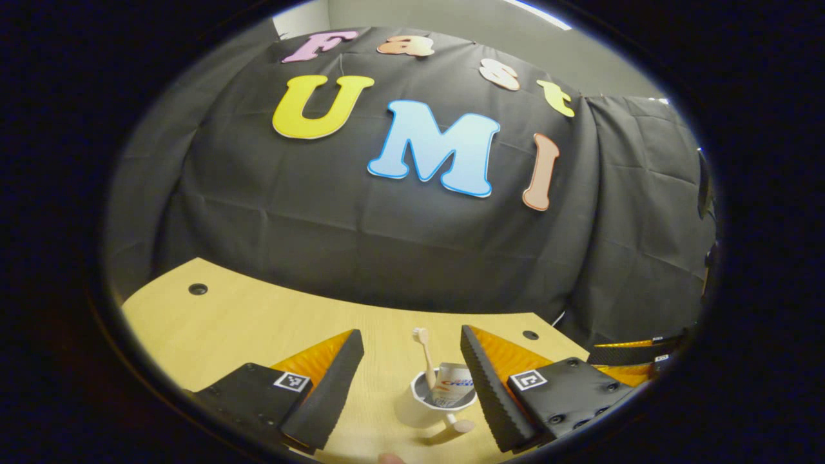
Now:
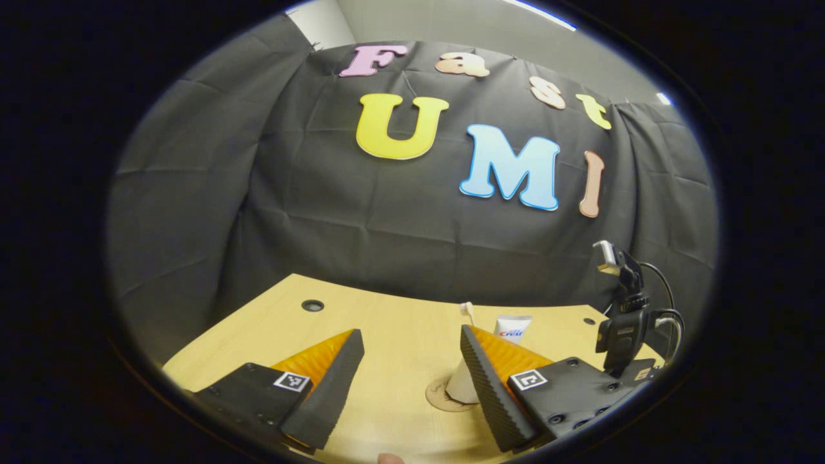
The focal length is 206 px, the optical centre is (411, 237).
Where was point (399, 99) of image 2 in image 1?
[325, 79]
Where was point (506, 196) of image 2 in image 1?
[424, 177]
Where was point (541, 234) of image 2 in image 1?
[469, 225]
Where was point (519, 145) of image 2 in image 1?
[448, 122]
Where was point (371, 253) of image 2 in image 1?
[269, 240]
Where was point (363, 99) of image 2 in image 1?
[291, 81]
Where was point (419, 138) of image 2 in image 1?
[332, 116]
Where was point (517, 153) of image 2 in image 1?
[443, 130]
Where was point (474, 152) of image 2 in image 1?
[390, 128]
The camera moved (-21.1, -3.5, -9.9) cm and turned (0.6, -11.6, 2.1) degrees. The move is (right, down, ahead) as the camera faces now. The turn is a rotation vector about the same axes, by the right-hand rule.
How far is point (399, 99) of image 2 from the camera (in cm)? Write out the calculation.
Match in image 1: (325, 79)
Lens distortion: too large to triangulate
Depth ≈ 71.4 cm
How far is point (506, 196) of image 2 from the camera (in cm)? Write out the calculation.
Match in image 1: (424, 177)
Lens distortion: too large to triangulate
Depth ≈ 74.3 cm
